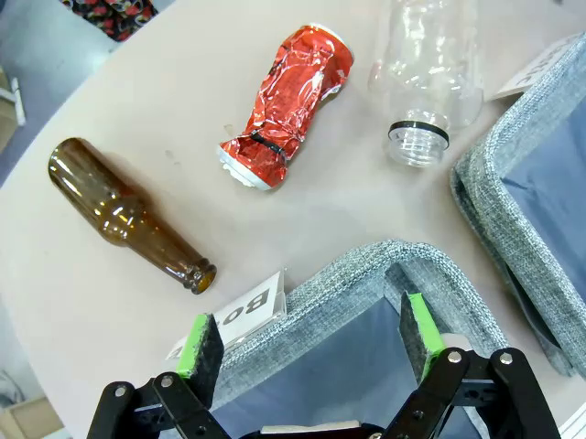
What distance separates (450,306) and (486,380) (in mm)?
98

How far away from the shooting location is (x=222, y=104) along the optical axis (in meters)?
0.273

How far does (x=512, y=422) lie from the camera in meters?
0.065

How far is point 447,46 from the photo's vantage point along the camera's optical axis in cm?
24.6

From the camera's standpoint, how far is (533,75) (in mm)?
201

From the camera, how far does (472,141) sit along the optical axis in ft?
0.775

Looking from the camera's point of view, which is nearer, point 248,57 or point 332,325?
point 332,325

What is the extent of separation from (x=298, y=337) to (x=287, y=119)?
158 mm

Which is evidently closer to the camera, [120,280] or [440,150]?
[440,150]

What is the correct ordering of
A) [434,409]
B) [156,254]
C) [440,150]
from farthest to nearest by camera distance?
[156,254]
[440,150]
[434,409]

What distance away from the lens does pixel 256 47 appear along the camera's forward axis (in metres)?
0.274

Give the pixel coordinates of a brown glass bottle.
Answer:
(128, 215)

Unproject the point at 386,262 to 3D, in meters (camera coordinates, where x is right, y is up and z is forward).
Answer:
(0.049, -0.020, 0.169)

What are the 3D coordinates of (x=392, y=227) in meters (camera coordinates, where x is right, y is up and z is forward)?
(0.074, -0.002, 0.241)

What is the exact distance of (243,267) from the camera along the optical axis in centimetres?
25.6

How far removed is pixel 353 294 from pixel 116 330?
0.218 m

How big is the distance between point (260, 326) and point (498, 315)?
18.5 centimetres

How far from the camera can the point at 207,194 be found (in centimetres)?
26.7
